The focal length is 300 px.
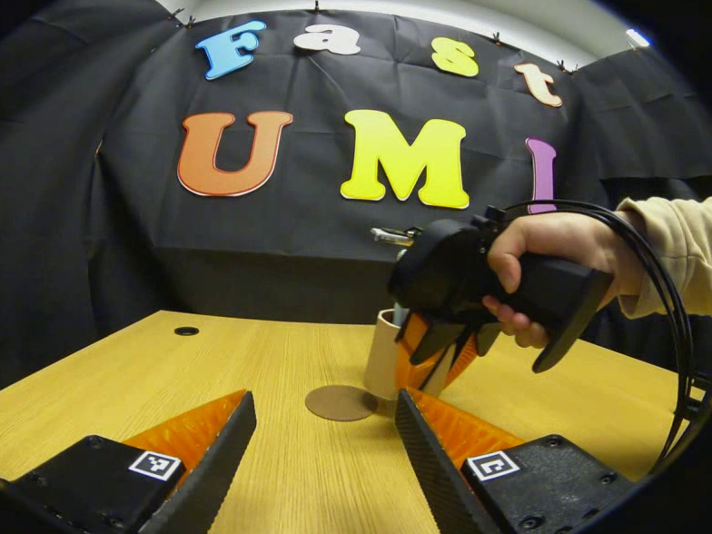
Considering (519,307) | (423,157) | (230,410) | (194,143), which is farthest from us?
(423,157)

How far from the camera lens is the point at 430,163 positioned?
704 millimetres

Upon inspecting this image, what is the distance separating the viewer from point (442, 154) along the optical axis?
711 mm

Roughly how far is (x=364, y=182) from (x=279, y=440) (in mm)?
619

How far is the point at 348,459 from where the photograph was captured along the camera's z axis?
8.08 inches

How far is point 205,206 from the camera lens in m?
0.583

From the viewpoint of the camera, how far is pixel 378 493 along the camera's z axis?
161 millimetres

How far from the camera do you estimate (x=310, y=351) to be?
0.473 m

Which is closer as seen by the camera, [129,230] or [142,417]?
[142,417]

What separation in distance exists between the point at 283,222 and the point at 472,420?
59.7 cm

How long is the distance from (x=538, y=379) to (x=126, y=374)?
0.628 meters

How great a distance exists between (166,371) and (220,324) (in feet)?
0.827

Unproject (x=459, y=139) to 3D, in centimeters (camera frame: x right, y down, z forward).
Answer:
(30.1, -41.3, 72.3)

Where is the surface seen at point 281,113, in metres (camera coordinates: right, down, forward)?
(-0.182, -0.454, 0.635)

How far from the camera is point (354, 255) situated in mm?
664

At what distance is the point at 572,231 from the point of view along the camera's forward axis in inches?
6.46

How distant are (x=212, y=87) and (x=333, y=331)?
0.808 metres

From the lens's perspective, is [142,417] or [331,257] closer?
[142,417]

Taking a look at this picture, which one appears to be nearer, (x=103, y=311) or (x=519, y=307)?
(x=519, y=307)

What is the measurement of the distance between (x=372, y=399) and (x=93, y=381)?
36.3 cm

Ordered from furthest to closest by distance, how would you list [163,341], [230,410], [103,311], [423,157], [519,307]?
[423,157] → [103,311] → [163,341] → [519,307] → [230,410]

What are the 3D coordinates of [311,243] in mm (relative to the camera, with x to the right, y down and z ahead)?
(-100, -59, 643)

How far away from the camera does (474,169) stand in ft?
2.391
